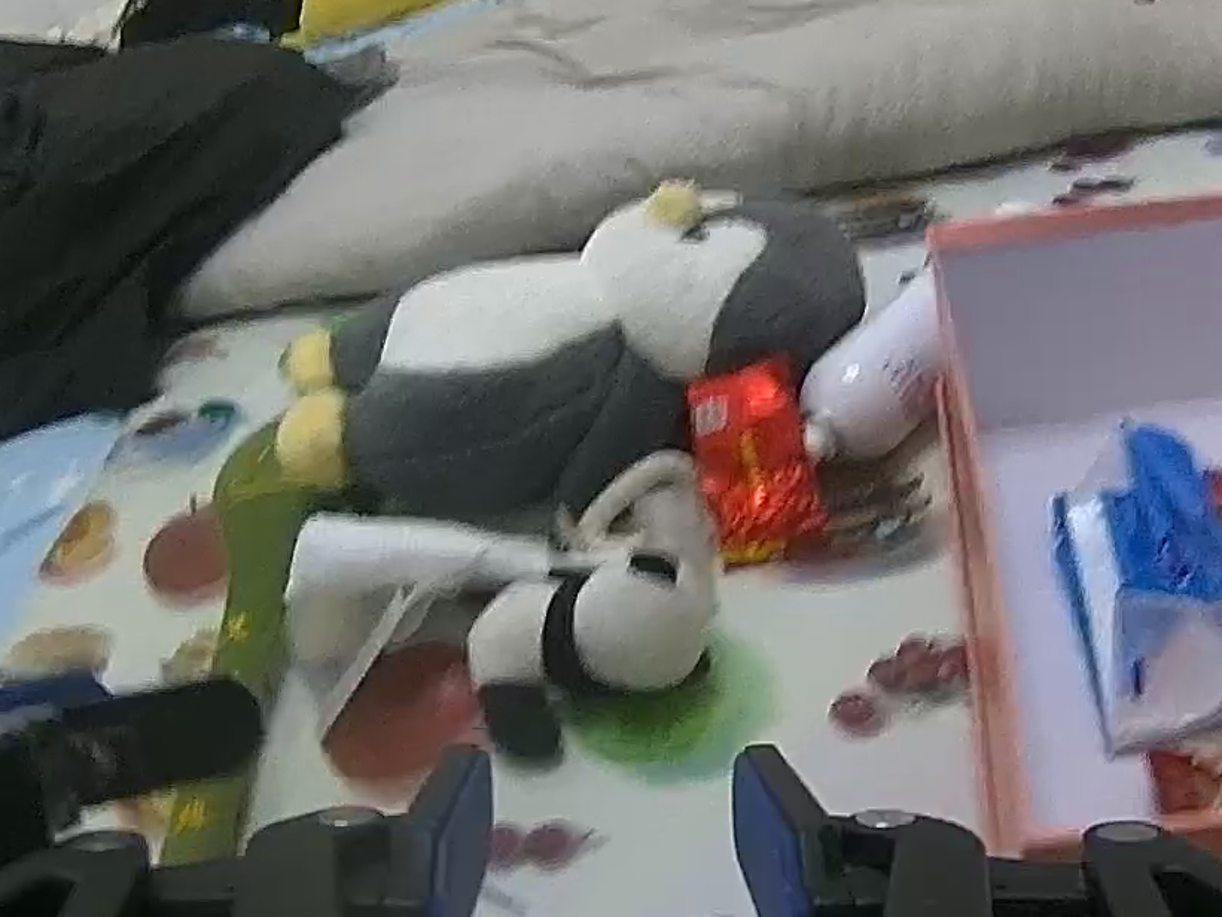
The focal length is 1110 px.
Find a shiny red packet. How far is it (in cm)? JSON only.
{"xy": [759, 483], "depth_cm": 53.6}
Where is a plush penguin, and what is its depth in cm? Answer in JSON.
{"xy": [487, 389], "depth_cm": 53.9}
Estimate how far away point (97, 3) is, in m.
2.035
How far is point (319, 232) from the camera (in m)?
0.849
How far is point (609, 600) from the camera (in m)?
0.447
